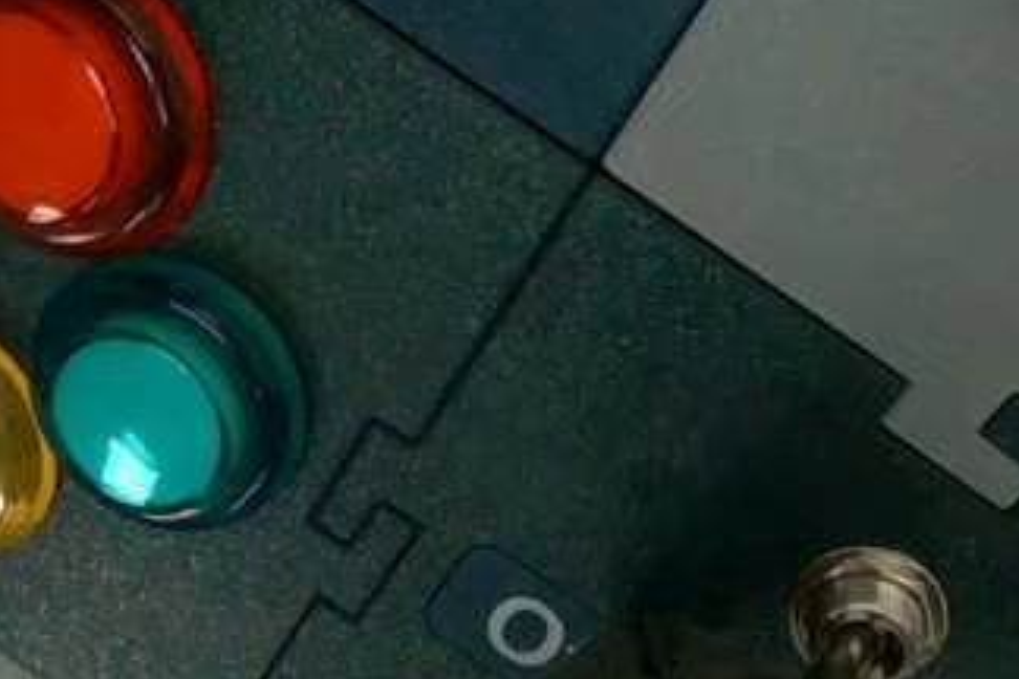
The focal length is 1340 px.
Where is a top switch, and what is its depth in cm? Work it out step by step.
Location: (863, 617)
Opposite edges: (787, 623), (948, 623)
Span in pixels = 948 - 787 = 161 px
True span ≈ 1.7 cm
Depth = focal length · true span / span in pixels = 1340 · 1.7 / 161 = 14.1 cm
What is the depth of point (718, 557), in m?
0.14
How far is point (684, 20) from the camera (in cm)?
12.2
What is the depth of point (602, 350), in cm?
13.7
